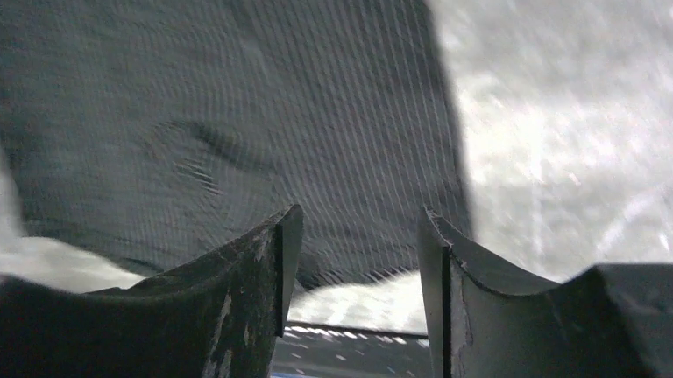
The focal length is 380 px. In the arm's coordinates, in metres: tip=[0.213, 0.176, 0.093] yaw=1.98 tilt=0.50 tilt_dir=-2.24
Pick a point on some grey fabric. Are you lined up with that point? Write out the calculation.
Grey fabric: pixel (221, 84)
Going straight down, the gripper lands at: (400, 140)
Offset right in the picture ≈ -0.111 m
Offset up in the picture ≈ 0.028 m
Picture right, in the arm's axes = (cos(yaw), sin(yaw)) = (cos(1.98), sin(1.98)) = (-0.398, 0.917)
Picture up, in the arm's axes = (-sin(yaw), cos(yaw)) = (-0.917, -0.398)
Move = offset right × picture right + offset up × picture up = -0.111 × (-0.398, 0.917) + 0.028 × (-0.917, -0.398) = (0.019, -0.113) m
New position = tip + move = (0.213, 0.176) + (0.019, -0.113) = (0.232, 0.063) m
Length of the move = √(0.019² + (-0.113)²) = 0.115 m
Lined up (within 0.02 m)? 0.115 ≥ 0.02, so no
